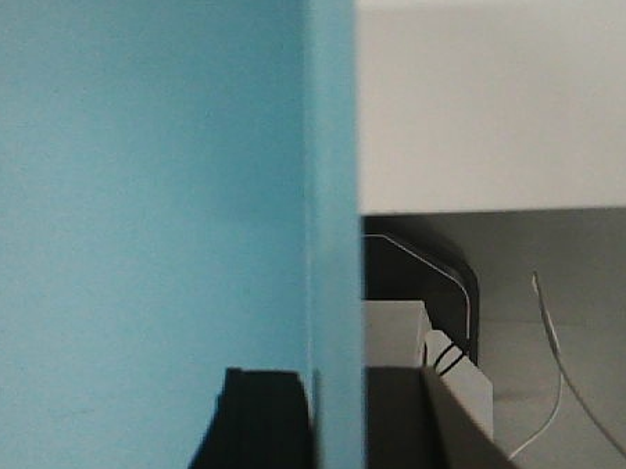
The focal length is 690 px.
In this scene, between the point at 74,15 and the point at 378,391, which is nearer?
the point at 378,391

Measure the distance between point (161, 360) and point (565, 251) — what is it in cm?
96.3

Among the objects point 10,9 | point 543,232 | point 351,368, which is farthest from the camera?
point 543,232

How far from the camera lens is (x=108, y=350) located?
0.639 ft

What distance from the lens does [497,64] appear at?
32.1 cm

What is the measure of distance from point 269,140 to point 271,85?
0.02 metres

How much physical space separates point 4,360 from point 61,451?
1.19 inches

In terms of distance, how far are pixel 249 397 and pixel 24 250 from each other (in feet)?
0.38

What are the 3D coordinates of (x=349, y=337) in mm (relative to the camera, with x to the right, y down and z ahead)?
(4, 12, 83)

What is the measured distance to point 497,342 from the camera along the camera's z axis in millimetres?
1109

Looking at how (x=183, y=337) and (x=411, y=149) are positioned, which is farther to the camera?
(x=411, y=149)

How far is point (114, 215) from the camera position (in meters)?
0.20

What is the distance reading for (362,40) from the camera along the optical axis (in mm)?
327

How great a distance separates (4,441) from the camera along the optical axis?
198mm

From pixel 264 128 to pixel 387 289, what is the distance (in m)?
0.82

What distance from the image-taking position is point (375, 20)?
0.32m

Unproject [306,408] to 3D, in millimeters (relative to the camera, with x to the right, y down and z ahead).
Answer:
(-1, 26, 102)

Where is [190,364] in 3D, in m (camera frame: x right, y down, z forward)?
(-0.034, 0.036, 0.194)

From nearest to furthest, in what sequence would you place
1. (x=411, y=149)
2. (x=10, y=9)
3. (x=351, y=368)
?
(x=351, y=368) < (x=10, y=9) < (x=411, y=149)

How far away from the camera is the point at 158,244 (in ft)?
0.64

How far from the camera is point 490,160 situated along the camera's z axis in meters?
0.33

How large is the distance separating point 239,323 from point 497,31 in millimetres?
203

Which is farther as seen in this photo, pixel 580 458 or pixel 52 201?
pixel 580 458
